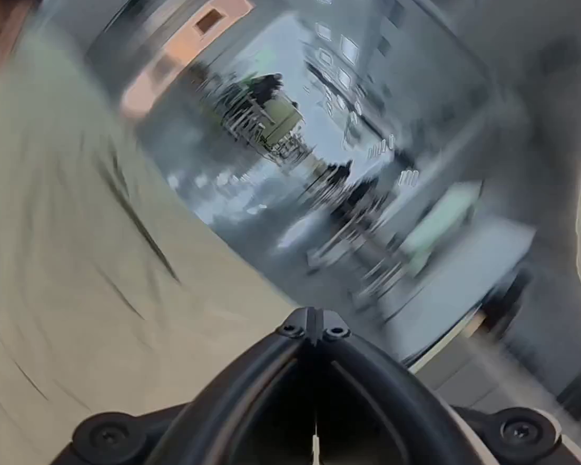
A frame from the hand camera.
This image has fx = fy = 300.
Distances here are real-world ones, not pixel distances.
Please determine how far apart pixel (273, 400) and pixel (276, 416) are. Roughly 0.006 m.
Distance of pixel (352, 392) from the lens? Roughly 0.072 m.
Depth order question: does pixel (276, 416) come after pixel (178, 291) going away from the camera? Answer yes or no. No.
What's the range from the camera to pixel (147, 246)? Roughly 0.652 m.
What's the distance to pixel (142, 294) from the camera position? Roughly 0.535 m.
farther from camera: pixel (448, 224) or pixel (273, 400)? Pixel (448, 224).
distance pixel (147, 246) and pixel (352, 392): Roughly 0.675 m.
